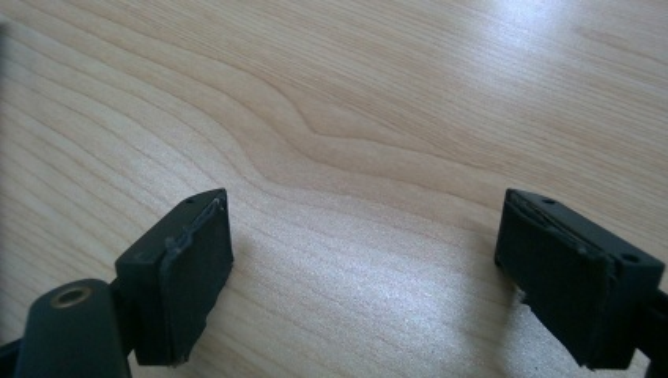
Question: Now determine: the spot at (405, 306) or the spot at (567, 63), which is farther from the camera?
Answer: spot at (567, 63)

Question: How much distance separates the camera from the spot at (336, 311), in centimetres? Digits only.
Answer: 9.6

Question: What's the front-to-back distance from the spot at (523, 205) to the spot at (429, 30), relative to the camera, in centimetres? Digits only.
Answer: 7.6

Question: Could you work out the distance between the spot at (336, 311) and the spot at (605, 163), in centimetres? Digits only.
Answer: 10.7

